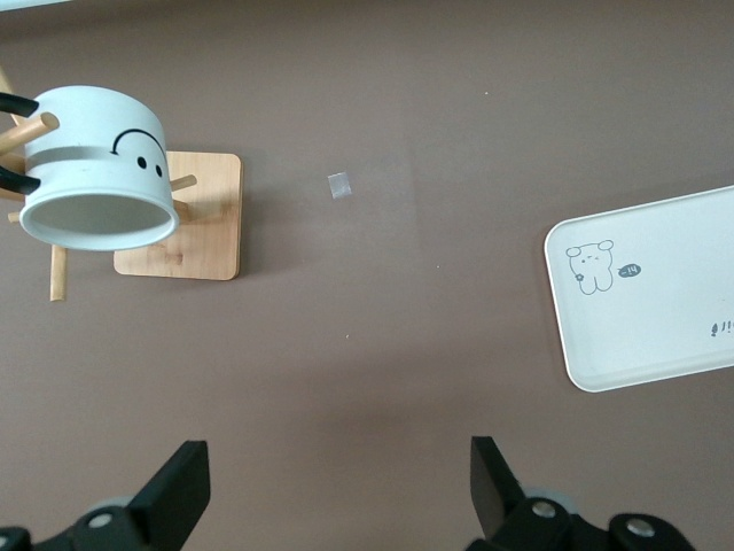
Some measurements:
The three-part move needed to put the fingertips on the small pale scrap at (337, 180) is 3.2 centimetres to the left, 15.3 centimetres up and 41.3 centimetres forward.
